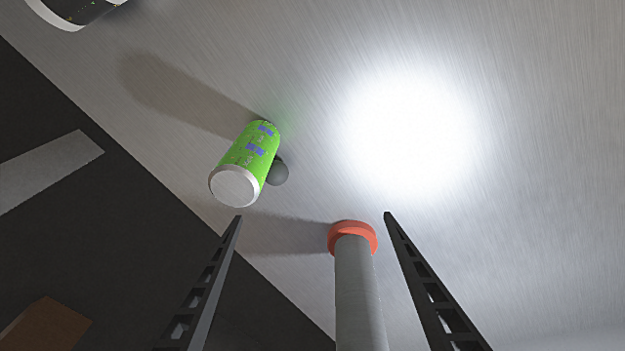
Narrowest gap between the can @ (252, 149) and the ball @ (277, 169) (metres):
0.008
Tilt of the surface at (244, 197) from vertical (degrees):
89
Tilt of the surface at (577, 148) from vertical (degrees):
90
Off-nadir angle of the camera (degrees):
32
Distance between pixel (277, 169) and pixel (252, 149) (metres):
0.085
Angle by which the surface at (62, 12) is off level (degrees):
38
